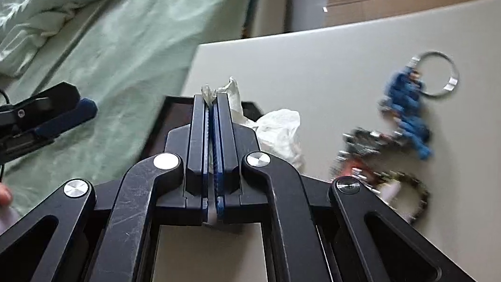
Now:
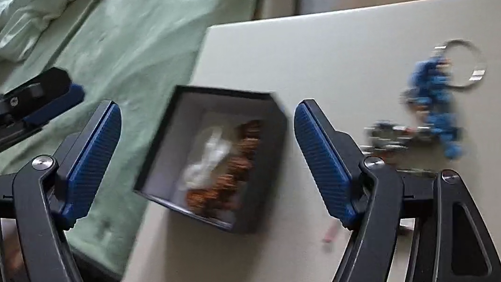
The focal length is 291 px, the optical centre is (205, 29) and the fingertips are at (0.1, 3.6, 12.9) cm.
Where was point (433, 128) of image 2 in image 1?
[406, 134]
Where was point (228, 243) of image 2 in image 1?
[215, 244]
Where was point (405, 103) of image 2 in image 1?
[381, 111]
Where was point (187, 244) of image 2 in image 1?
[176, 245]
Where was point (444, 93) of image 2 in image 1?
[417, 101]
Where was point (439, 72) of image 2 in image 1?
[412, 82]
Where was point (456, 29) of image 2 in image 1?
[431, 42]
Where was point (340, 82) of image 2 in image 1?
[320, 93]
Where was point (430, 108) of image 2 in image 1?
[402, 116]
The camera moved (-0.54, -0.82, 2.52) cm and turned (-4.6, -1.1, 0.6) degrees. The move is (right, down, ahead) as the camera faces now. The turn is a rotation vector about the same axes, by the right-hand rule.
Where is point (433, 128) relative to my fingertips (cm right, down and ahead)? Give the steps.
Same point in image 1: (406, 134)
Lens distortion: too large to triangulate
Depth by eye ≈ 16.2 cm
Right of the camera ≈ 17.4 cm
Down from the camera ≈ 7.6 cm
From the fingertips = (right, down, depth) - fingertips = (17.4, 7.6, 16.2) - (0.1, 3.6, 12.9) = (17.3, 4.0, 3.3) cm
Between the fingers? no
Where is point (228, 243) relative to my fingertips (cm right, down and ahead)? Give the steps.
Same point in image 1: (215, 244)
Lens distortion: large, but it has little effect on this depth
Without the rotation = (215, 244) rotated by (4.6, 1.1, -0.6) degrees = (222, 210)
Disparity in y = 210 - 243 = -33 px
Pixels from centre = 210 - 29 = 181 px
Depth = (focal length × move down - pixels from centre × move ahead) / disparity = (291 × (-0.82) - 181 × 2.52) / (-33) = (-238.62 - 456.12) / (-33) = -694.74 / (-33) = 21.1 cm
Right of the camera ≈ 2.0 cm
Down from the camera ≈ 19.5 cm
From the fingertips = (right, down, depth) - fingertips = (2.0, 19.5, 21.1) - (0.1, 3.6, 12.9) = (1.9, 15.9, 8.2) cm
Between the fingers? no
